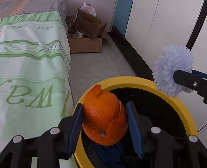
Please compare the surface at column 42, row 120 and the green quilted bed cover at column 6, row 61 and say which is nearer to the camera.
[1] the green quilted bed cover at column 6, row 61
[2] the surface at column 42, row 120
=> 2
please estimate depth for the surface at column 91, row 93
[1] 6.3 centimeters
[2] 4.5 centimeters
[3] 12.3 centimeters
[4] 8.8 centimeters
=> 3
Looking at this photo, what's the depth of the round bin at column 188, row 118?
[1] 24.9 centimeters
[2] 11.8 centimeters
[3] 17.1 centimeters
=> 1
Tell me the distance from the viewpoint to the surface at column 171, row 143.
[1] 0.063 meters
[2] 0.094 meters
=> 1
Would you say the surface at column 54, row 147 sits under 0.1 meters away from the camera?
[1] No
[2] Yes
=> 2
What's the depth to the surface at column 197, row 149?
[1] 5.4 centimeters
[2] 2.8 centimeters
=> 1
